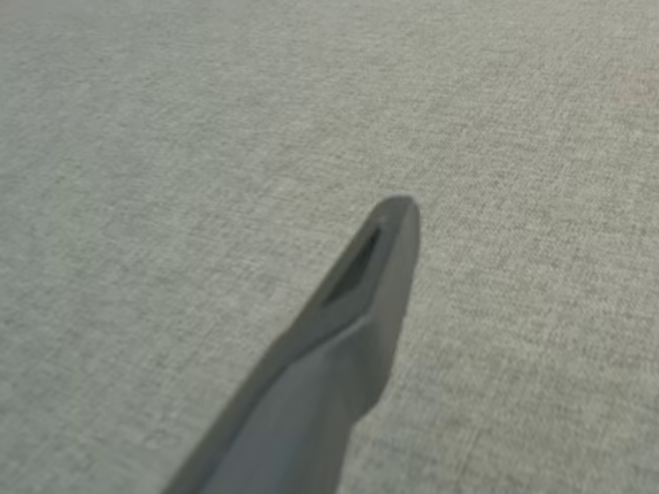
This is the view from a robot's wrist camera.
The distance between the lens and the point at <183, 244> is 0.185 m.
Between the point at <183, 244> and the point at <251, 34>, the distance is 0.128 m.
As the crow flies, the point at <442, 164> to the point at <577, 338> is 0.069 m.
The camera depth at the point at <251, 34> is 0.280 m.
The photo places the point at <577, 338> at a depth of 0.125 m.
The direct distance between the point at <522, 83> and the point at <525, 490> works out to 0.130 m.
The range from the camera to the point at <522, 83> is 0.198 m.
